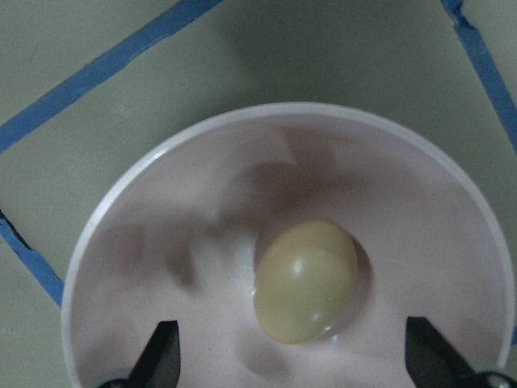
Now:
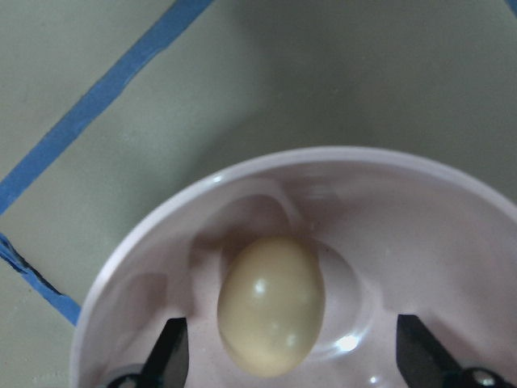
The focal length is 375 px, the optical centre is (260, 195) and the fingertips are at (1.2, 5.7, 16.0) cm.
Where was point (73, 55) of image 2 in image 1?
[85, 27]
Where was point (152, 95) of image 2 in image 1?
[152, 75]
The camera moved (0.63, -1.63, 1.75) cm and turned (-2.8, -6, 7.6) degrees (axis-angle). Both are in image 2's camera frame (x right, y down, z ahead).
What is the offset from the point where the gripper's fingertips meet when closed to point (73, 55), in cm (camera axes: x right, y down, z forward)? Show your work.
Match in image 1: (85, 27)
Lens distortion: small
Without the rotation = (85, 27) rotated by (2.8, 6, -7.6) degrees = (107, 34)
Disparity in x = 107 - 73 = 34 px
Pixels from centre = 107 - 260 = -153 px
Depth = (focal length × move right - pixels from centre × move ahead) / disparity = (375 × 0.63 - (-153) × 1.75) / 34 = (236.25 - (-267.75)) / 34 = 504 / 34 = 14.8 cm
Right of the camera = (x - centre x) × depth / focal length = (73 - 260) × 14.8 / 375 = -7.4 cm
Down from the camera = (y - centre y) × depth / focal length = (55 - 195) × 14.8 / 375 = -5.5 cm
From the fingertips = (right, down, depth) - fingertips = (-7.4, -5.5, 14.8) - (1.2, 5.7, 16.0) = (-8.6, -11.2, -1.2) cm
Would the fingertips close on that exact spot? no
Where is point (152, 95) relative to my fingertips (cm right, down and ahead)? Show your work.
Match in image 1: (152, 75)
Lens distortion: small
Without the rotation = (152, 75) rotated by (2.8, 6, -7.6) degrees = (176, 71)
Disparity in x = 176 - 152 = 24 px
Pixels from centre = 176 - 260 = -84 px
Depth = (focal length × move right - pixels from centre × move ahead) / disparity = (375 × 0.63 - (-84) × 1.75) / 24 = (236.25 - (-147)) / 24 = 383.25 / 24 = 16.0 cm
Right of the camera = (x - centre x) × depth / focal length = (152 - 260) × 16.0 / 375 = -4.6 cm
Down from the camera = (y - centre y) × depth / focal length = (95 - 195) × 16.0 / 375 = -4.3 cm
From the fingertips = (right, down, depth) - fingertips = (-4.6, -4.3, 16.0) - (1.2, 5.7, 16.0) = (-5.8, -10.0, 0.0) cm
Would the fingertips close on that exact spot? no
